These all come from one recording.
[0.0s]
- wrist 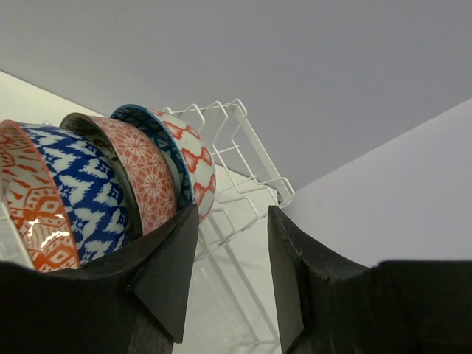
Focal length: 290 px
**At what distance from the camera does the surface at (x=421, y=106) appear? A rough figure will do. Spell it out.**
Fifty-one centimetres

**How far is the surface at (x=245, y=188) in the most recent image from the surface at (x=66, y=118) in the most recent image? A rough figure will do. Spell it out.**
Fifty-two centimetres

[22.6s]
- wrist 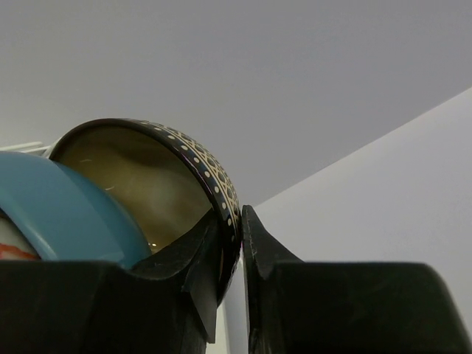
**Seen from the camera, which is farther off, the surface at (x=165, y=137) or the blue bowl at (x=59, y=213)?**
The surface at (x=165, y=137)

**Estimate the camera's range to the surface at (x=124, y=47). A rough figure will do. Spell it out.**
Thirty centimetres

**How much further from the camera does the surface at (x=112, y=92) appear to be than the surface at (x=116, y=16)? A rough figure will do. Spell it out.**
Seven centimetres

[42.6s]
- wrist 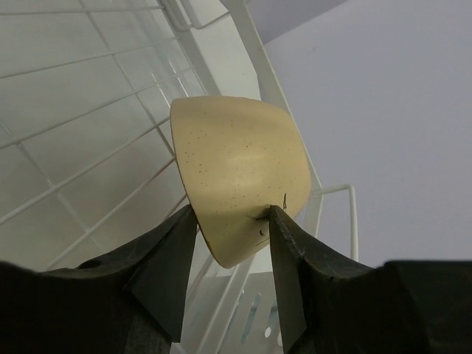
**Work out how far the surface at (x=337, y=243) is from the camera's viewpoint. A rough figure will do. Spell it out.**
Forty-five centimetres

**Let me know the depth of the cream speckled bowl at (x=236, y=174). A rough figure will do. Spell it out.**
Fourteen centimetres

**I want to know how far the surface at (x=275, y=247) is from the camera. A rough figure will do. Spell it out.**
Eleven centimetres

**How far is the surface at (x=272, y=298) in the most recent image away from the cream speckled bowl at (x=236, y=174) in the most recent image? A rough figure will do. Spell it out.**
Thirteen centimetres

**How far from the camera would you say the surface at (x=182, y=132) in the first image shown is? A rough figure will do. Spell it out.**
Nineteen centimetres

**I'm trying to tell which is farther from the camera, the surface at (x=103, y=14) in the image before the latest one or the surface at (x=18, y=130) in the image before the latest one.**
The surface at (x=18, y=130) in the image before the latest one

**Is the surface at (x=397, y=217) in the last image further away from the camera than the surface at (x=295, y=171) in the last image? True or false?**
True

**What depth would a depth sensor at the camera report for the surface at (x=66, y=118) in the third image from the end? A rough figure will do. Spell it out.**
Nineteen centimetres

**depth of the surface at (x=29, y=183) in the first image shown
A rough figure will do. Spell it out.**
Twenty-one centimetres

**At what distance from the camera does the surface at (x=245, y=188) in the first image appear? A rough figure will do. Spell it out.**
Sixty-nine centimetres

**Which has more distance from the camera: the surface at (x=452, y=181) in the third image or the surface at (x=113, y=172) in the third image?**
The surface at (x=452, y=181) in the third image

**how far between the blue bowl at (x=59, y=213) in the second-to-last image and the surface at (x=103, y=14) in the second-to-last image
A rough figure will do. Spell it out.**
Twenty-five centimetres

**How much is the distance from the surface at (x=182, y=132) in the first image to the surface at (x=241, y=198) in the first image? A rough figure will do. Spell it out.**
Forty-eight centimetres

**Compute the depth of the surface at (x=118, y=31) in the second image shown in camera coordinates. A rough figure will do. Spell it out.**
Twenty-nine centimetres

